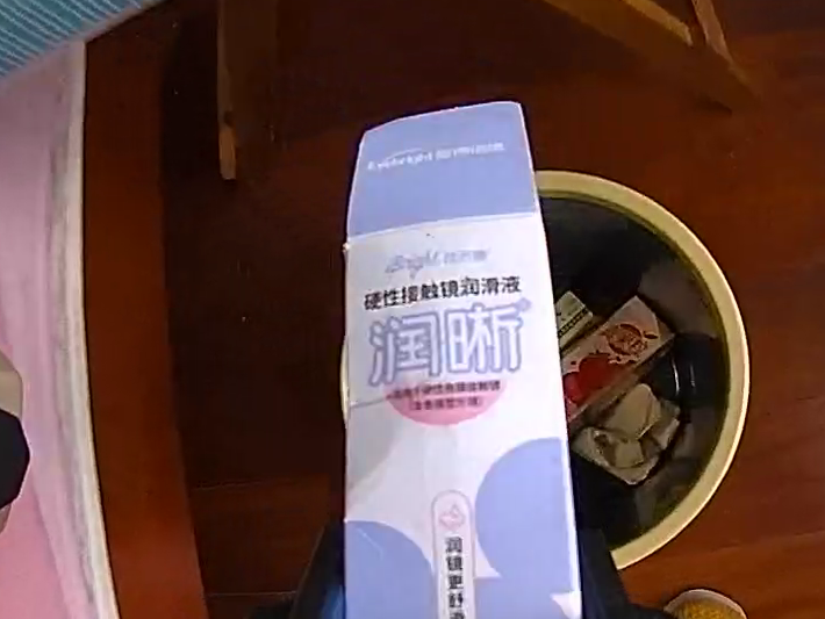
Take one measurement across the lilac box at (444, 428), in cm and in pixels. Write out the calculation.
Physical span ≈ 3.3 cm
Endpoints: (347, 430), (564, 427)
Span in pixels = √((564 − 347)² + (430 − 427)²) = 217 px
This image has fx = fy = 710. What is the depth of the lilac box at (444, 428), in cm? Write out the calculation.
Distance from the camera = focal length × physical span ÷ span in pixels = 710 × 3.3 ÷ 217 = 10.8 cm
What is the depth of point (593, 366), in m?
0.578
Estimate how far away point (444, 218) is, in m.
0.118
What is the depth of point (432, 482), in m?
0.104
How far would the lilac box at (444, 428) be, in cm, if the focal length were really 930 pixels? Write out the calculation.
Distance from the camera = focal length × physical span ÷ span in pixels = 930 × 3.3 ÷ 217 = 14.1 cm
